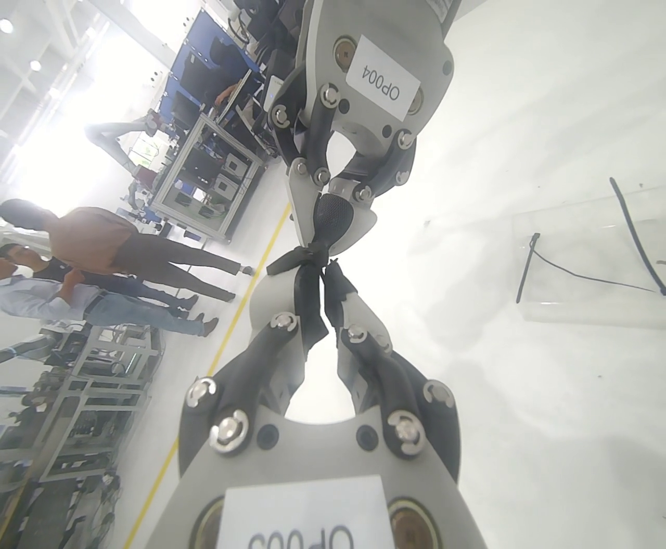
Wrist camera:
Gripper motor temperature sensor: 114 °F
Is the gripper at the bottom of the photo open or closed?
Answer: It is closed or nearly closed, with its fingertips close together.
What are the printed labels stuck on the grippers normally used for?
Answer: They are used to identify each gripper.
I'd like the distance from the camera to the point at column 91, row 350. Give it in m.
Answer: 2.82
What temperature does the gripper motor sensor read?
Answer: 114 °F
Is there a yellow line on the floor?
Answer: Yes, there is.
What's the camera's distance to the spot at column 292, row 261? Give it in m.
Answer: 0.12
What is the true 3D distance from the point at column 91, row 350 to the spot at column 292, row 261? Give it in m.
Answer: 3.97
